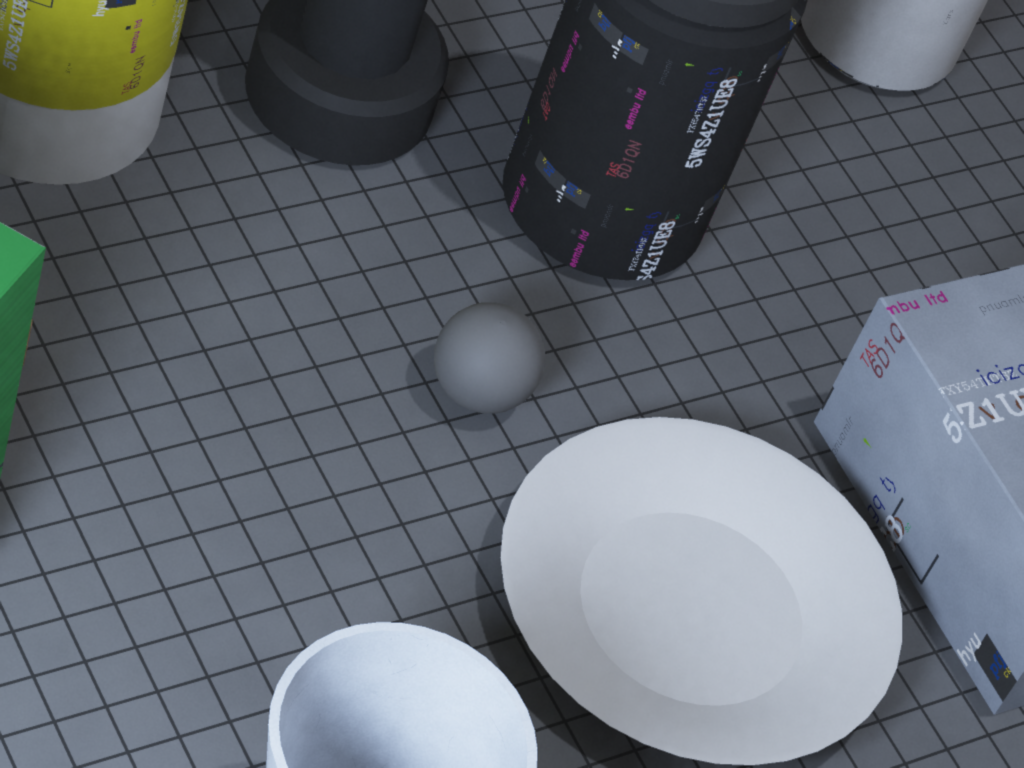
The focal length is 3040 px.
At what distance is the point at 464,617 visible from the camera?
1036 millimetres

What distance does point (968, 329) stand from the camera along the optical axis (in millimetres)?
1075

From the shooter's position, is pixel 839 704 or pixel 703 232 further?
pixel 703 232

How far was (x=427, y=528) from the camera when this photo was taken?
1.056m

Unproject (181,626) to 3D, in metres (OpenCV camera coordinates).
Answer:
(-0.109, 0.080, 1.006)

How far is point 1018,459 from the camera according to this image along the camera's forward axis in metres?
1.042

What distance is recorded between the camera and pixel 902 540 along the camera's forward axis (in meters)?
1.094

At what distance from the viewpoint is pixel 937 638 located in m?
1.082

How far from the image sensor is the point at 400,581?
40.91 inches

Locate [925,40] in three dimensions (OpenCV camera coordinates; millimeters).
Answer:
(167, -139, 1225)

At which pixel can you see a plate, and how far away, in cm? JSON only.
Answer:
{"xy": [701, 591], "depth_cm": 106.3}

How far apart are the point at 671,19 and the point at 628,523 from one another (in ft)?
0.582

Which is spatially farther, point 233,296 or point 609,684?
point 233,296

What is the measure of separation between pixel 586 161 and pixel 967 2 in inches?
8.05

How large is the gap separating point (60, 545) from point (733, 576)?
0.236 meters

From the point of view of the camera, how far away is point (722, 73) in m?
1.060

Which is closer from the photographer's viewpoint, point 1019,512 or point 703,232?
point 1019,512

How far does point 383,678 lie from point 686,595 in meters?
0.156
